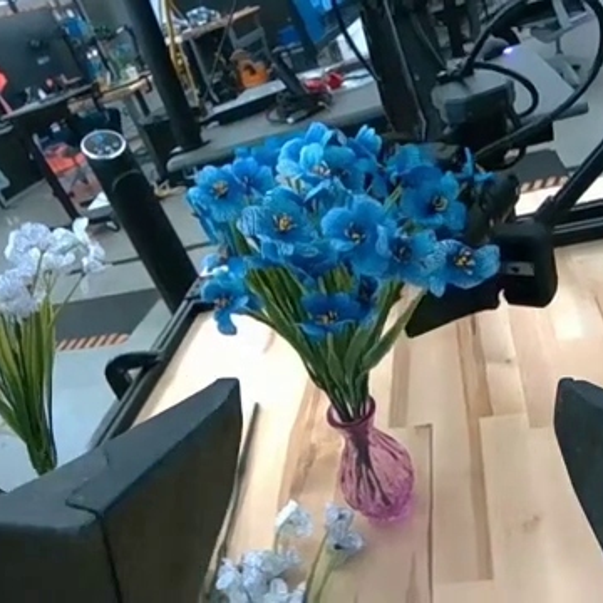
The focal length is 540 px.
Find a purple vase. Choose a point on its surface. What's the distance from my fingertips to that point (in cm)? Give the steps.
Where the fingertips would meet: at (401, 401), depth ≈ 11.0 cm
Purple vase: at (374, 461), depth ≈ 41.1 cm
Forward = object depth - fingertip depth = 41.1 - 11.0 = 30.1 cm
Right of the fingertips ≈ 0.7 cm
Down from the fingertips ≈ 9.8 cm
Distance = √(forward² + right² + down²) = √(30.1² + 0.7² + 9.8²) = 31.7 cm
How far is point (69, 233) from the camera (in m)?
0.38
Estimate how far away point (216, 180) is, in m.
0.32
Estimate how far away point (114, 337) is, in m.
2.65
